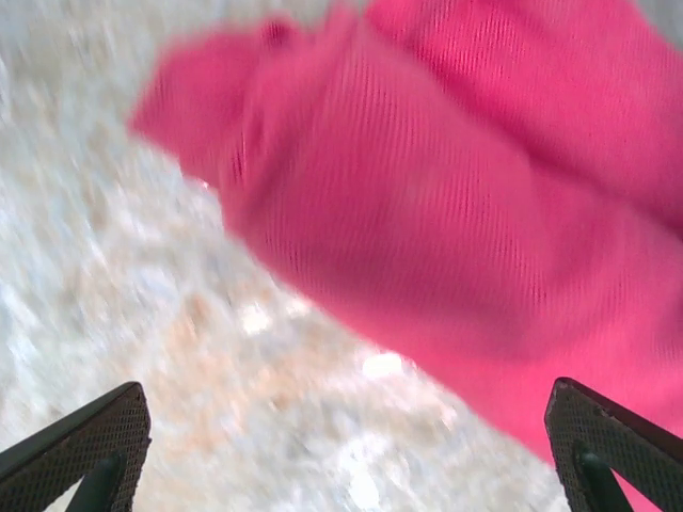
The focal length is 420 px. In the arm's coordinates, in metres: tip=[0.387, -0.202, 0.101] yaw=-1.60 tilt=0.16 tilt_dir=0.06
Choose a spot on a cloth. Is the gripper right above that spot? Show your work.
Cloth: pixel (451, 170)
Spot straight below the gripper: (349, 269)
Gap right in the picture ≈ 0.034 m
Gap up in the picture ≈ 0.047 m
Picture right, in the arm's axes = (cos(yaw), sin(yaw)) = (cos(-1.60), sin(-1.60)) = (-0.029, -1.000)
Picture up, in the arm's axes = (-sin(yaw), cos(yaw)) = (1.000, -0.029)
Move = gap right · picture right + gap up · picture up = 0.034 · (-0.029, -1.000) + 0.047 · (1.000, -0.029) = (0.046, -0.035) m
Goal = tip + move = (0.387, -0.202) + (0.046, -0.035) = (0.433, -0.237) m
Length of the move = √(0.046² + (-0.035)²) = 0.058 m
Lined up (within 0.02 m)? 0.058 ≥ 0.02, so no
